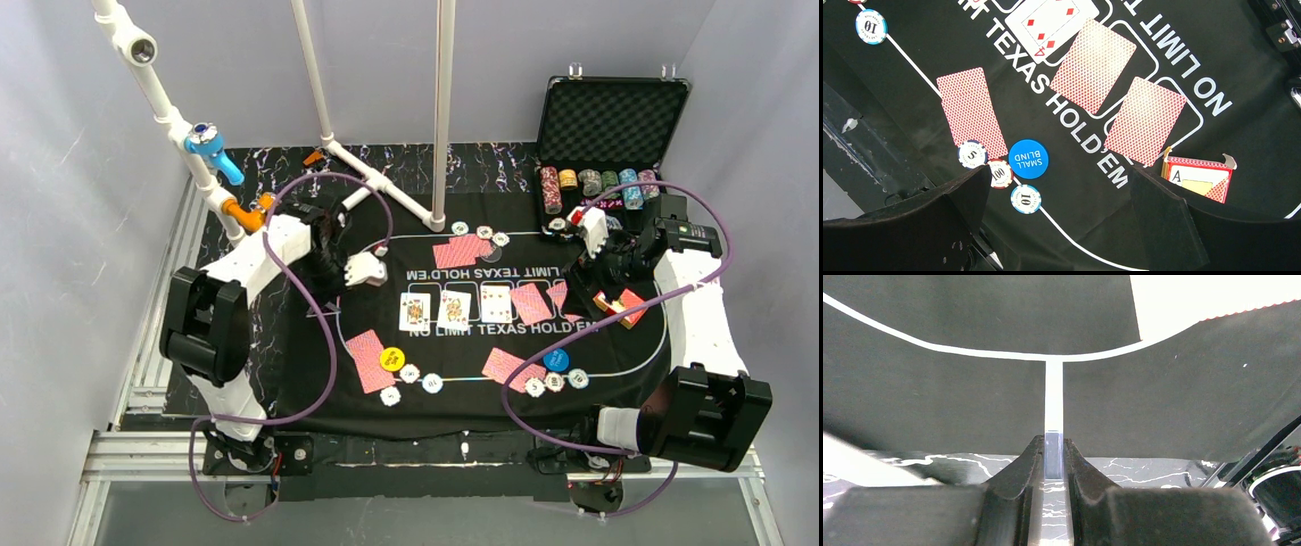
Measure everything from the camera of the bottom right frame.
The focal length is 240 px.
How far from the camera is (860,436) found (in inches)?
8.54

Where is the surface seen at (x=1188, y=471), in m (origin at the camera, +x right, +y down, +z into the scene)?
(0.156, 0.070, 0.286)

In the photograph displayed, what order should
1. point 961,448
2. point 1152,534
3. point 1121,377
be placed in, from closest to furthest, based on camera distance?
1. point 1152,534
2. point 1121,377
3. point 961,448

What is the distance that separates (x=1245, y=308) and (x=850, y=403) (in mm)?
301

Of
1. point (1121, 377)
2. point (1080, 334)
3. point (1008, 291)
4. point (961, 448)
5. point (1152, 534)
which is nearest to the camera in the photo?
point (1152, 534)

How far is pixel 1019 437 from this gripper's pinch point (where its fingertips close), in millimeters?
87

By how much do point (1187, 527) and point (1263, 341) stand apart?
0.700ft

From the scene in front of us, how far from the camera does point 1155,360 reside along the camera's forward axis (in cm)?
18.5

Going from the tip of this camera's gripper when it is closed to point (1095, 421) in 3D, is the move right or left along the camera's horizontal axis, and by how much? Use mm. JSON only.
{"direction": "right", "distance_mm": 37}

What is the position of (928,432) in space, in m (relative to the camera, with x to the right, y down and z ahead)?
(-0.117, 0.017, 0.219)

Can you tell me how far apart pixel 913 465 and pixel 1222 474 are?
358mm

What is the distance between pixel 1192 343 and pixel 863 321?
0.223 meters

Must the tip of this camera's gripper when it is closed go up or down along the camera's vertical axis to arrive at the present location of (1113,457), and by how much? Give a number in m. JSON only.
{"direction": "down", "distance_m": 0.030}

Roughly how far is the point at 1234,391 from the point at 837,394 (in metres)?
0.325

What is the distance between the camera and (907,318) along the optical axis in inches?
6.04

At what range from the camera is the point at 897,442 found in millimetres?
224

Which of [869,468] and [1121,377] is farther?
[869,468]

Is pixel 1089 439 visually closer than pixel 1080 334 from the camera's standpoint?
No

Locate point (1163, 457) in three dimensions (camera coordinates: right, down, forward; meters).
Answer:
(0.115, 0.048, 0.263)

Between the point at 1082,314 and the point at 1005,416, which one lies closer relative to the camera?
the point at 1082,314

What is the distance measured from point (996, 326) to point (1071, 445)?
0.094m

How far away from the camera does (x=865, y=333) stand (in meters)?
0.158

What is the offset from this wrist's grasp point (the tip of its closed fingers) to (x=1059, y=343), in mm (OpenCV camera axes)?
(4, -66, 21)

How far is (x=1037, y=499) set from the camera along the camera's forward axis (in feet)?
0.301

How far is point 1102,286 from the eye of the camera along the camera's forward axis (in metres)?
0.148

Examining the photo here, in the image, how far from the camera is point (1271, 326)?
6.76 inches

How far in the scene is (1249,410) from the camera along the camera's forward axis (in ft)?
0.739
